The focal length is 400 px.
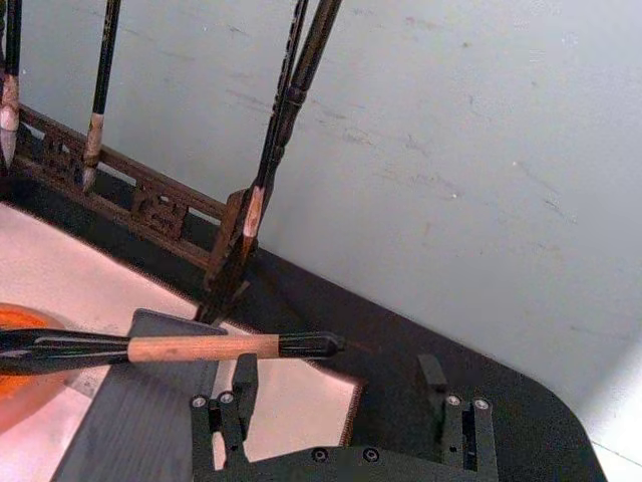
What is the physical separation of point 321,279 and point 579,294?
27.7 centimetres

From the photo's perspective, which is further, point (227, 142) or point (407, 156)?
point (227, 142)

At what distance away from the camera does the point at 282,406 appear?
29.4 cm

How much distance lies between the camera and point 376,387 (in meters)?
0.35

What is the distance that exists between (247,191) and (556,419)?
1.239ft

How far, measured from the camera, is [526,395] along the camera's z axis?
1.343ft

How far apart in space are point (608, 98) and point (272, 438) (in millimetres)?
396

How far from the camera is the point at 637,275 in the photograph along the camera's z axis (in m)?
0.39

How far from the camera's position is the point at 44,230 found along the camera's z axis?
363 millimetres

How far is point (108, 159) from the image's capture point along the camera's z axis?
0.31 m

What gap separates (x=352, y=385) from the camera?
33.4 cm

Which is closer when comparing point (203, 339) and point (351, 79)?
point (203, 339)

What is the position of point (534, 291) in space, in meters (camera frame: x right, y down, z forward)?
(0.232, 0.054, 0.422)

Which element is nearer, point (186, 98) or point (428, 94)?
point (428, 94)

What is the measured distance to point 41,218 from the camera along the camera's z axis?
374mm

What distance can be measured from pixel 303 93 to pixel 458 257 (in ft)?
0.87

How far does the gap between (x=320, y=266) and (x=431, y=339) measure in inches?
6.04

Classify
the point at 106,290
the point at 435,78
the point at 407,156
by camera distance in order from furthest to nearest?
the point at 407,156 → the point at 435,78 → the point at 106,290

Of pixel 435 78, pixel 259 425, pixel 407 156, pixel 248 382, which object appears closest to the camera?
pixel 248 382

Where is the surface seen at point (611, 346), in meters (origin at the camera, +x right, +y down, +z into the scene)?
(0.315, 0.114, 0.421)

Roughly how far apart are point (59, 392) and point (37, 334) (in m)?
0.06

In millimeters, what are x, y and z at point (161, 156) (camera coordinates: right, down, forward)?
(-198, -107, 493)

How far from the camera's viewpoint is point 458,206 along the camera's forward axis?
41.4 cm
